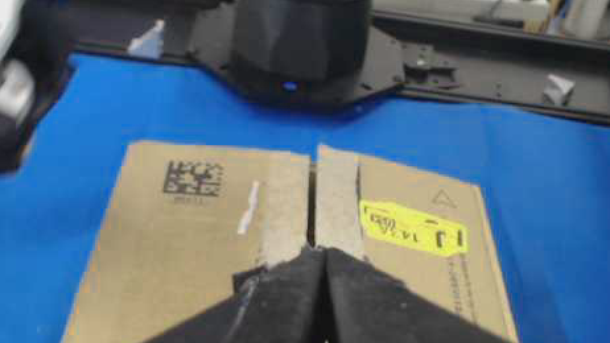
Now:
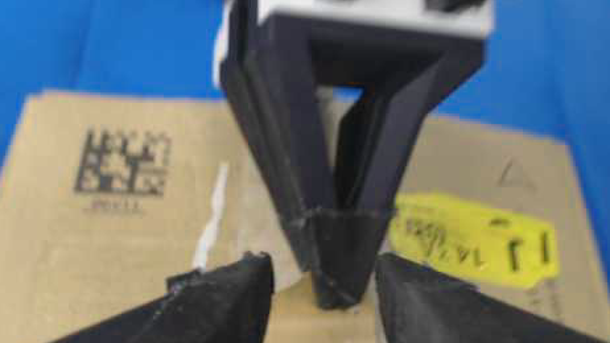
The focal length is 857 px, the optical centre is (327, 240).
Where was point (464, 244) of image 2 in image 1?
[407, 230]
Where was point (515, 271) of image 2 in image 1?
[440, 247]
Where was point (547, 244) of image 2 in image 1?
[461, 236]
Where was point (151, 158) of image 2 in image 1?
[210, 177]
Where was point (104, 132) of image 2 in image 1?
[180, 162]
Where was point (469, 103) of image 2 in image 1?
hidden
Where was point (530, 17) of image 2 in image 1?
[475, 135]
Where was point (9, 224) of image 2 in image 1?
[123, 206]
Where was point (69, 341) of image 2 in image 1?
on the gripper
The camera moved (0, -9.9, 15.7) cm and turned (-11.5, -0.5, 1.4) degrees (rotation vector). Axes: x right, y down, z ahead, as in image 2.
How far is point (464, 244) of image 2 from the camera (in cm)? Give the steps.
Match in image 1: (407, 230)
Lens distortion: small
Without the rotation = (407, 230) rotated by (11.5, 0.5, -1.4) degrees = (414, 53)
Disparity in y = 53 - 244 = -191 px
Pixels from centre = 53 - 240 = -187 px
Depth = (focal length * move down - pixels from centre * move ahead) / disparity = (857 * (-9.9) - (-187) * 15.7) / (-191) = (-8484.3 - (-2935.9)) / (-191) = -5548.4 / (-191) = 29.0 cm
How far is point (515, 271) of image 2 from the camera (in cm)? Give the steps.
Match in image 1: (440, 247)
Lens distortion: small
Without the rotation = (440, 247) rotated by (11.5, 0.5, -1.4) degrees = (448, 70)
Disparity in y = 70 - 271 = -201 px
Pixels from centre = 70 - 240 = -170 px
Depth = (focal length * move down - pixels from centre * move ahead) / disparity = (857 * (-9.9) - (-170) * 15.7) / (-201) = (-8484.3 - (-2669)) / (-201) = -5815.3 / (-201) = 28.9 cm
